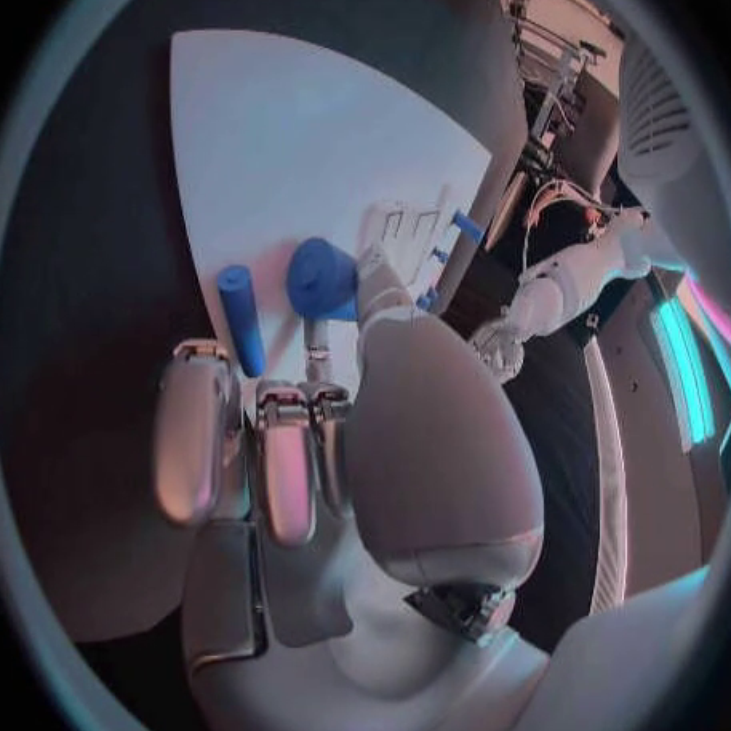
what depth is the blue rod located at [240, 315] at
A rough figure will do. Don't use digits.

Eighty millimetres.

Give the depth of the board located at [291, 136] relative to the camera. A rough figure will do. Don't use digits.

Sixty-five millimetres.

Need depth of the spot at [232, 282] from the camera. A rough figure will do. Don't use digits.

Seventy-three millimetres.

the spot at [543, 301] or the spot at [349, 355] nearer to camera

The spot at [349, 355].

